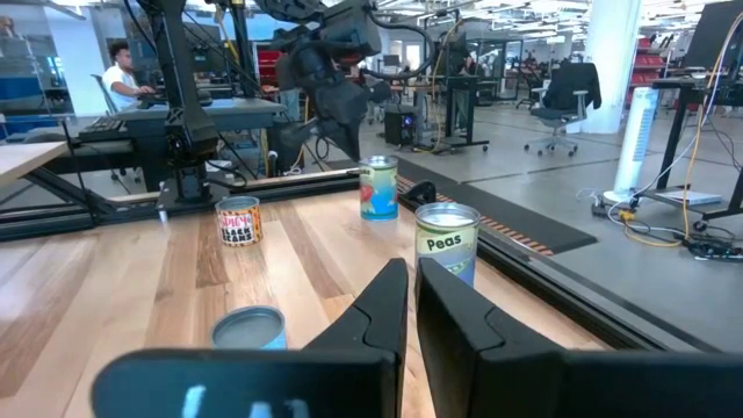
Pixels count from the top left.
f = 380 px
**Question:** From the jaws, how far left or right is the blue-lidded round can at (x=249, y=330)?
**Answer:** left by 133mm

**Question:** What forward advance puts the fingertips level with the blue-lidded round can at (x=249, y=330)?
**Answer:** approx. 194mm

**Question:** In the wrist cam, what up/down offset separates the end effector's pointing axis from the blue-lidded round can at (x=249, y=330)?
**Answer:** down by 171mm

**Question:** The can lid at (x=449, y=215) on the left side of the tool?
**Answer:** no

**Question:** if the hand moves 600mm straight ahead, does it still fall short of the can lid at (x=449, y=215)
**Answer:** no

